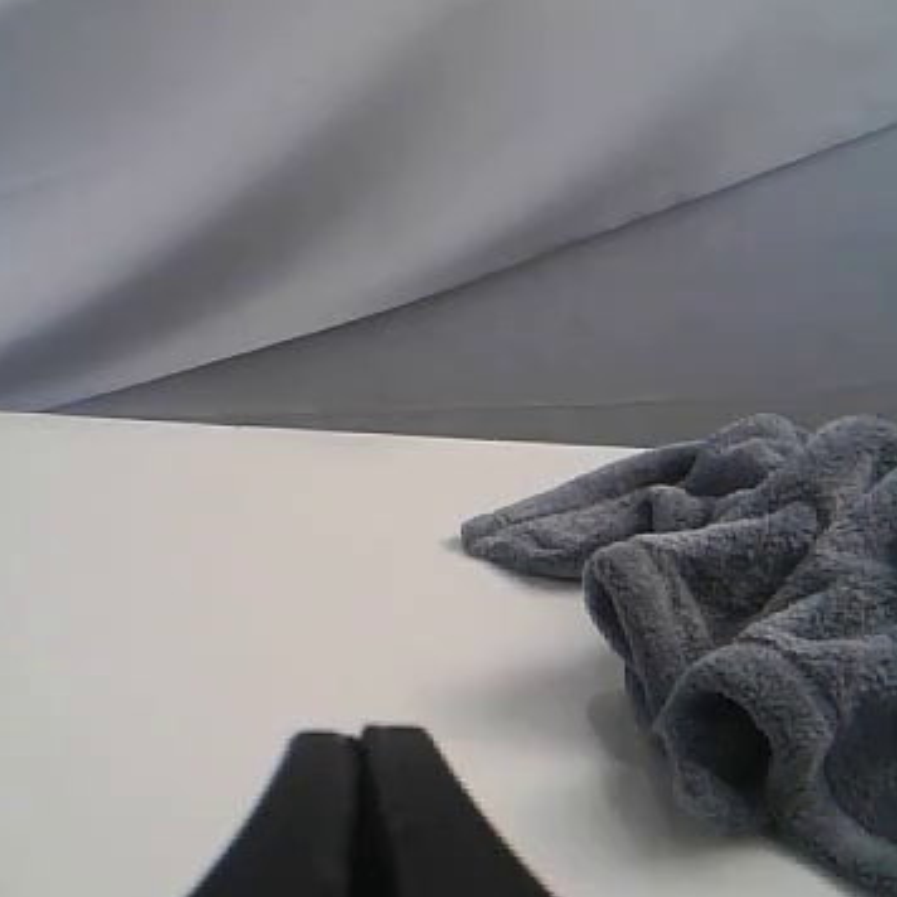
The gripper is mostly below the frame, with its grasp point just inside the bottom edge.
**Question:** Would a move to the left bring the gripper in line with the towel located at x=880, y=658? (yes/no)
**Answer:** No

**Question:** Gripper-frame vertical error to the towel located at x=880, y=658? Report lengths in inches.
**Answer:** 3.2 in down.

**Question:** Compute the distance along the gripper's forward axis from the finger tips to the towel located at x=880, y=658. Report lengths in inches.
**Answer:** Roughly 8.5 in.

